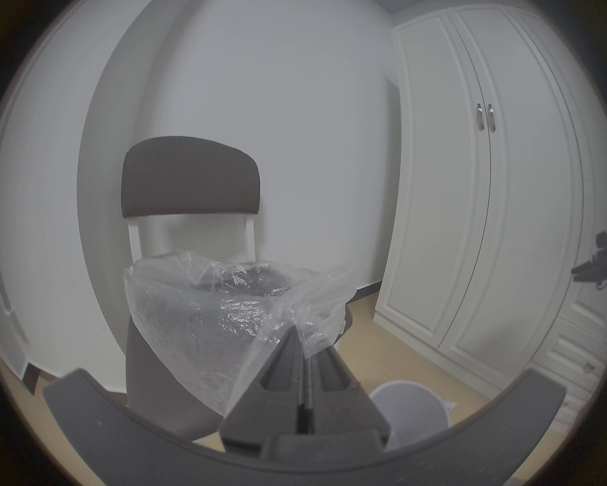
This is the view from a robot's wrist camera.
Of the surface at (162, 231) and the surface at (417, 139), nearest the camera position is the surface at (162, 231).
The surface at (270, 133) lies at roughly 21.8 inches from the camera.
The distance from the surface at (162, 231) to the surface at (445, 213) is 41.4 inches.
